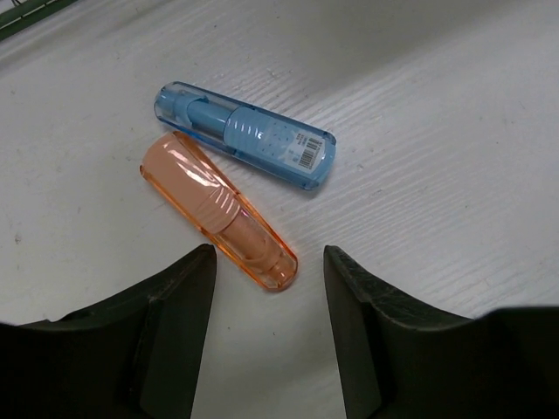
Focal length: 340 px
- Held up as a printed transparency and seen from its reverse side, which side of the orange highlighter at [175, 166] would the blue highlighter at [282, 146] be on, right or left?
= left
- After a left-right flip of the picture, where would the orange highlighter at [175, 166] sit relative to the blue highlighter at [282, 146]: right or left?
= right
